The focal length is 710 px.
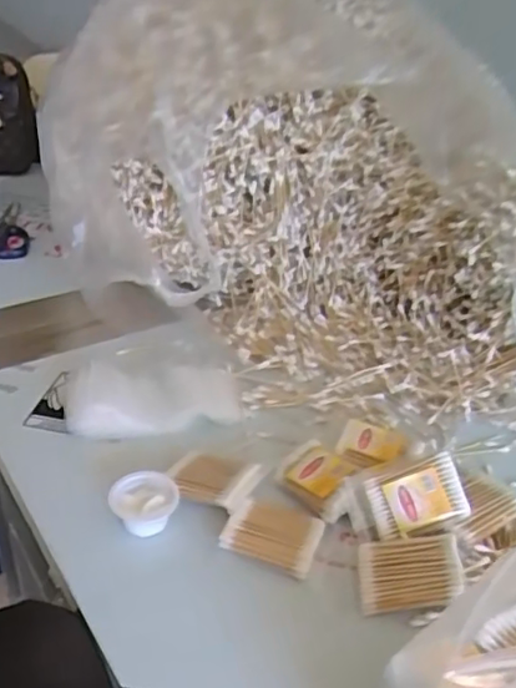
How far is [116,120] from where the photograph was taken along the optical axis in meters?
0.815

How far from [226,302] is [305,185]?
0.525 ft

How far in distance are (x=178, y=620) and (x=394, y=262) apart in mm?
477

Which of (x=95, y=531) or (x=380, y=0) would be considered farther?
(x=380, y=0)

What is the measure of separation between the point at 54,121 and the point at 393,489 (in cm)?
58.0

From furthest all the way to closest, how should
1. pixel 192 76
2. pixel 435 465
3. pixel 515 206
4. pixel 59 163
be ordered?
pixel 59 163
pixel 192 76
pixel 515 206
pixel 435 465

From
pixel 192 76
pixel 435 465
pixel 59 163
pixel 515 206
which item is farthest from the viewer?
pixel 59 163

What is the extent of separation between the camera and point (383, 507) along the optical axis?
548mm

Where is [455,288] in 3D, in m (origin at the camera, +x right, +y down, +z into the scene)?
(0.209, -0.057, 0.768)

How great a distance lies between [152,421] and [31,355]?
0.199 m

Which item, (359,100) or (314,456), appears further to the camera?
(359,100)

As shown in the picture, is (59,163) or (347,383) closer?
(347,383)

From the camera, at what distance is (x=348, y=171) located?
838mm

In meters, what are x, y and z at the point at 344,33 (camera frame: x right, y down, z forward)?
(0.093, -0.335, 0.800)

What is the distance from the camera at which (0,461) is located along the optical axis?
62.2 centimetres

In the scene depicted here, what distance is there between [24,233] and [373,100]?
48.7 cm

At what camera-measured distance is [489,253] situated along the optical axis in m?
0.705

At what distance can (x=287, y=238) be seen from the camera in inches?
31.76

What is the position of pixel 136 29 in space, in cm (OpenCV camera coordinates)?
(-12.9, -33.1, 76.8)

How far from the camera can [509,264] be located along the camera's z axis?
2.265ft

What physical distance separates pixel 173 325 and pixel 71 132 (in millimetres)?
264

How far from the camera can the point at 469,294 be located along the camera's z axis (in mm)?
761

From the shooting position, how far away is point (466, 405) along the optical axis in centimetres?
69.0
